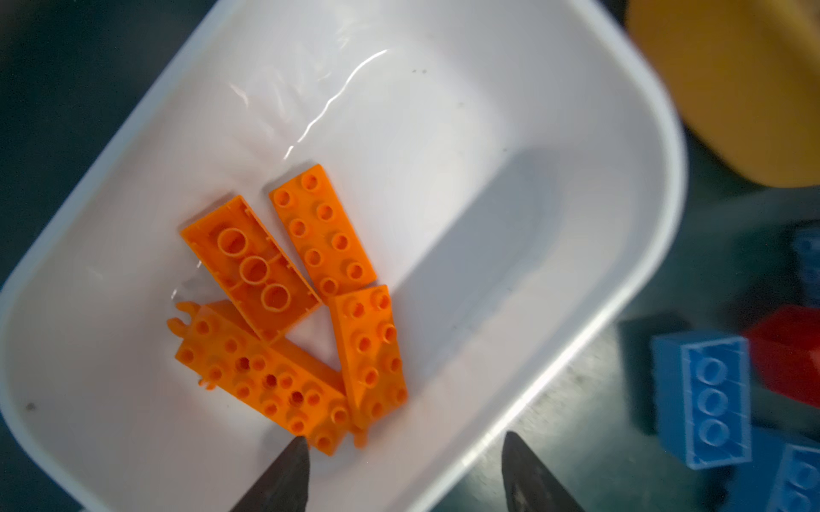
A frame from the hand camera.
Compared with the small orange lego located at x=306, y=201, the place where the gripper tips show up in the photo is lower.
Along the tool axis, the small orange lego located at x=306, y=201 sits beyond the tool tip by 8 centimeters.
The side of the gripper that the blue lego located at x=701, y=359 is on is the right.
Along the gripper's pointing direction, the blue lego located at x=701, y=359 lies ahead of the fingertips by 6 centimeters.
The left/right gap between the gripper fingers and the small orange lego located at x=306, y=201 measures 5 centimeters to the left.
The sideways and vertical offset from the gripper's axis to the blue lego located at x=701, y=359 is 16 centimeters to the right and 2 centimeters down.
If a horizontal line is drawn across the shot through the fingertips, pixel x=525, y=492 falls below it.
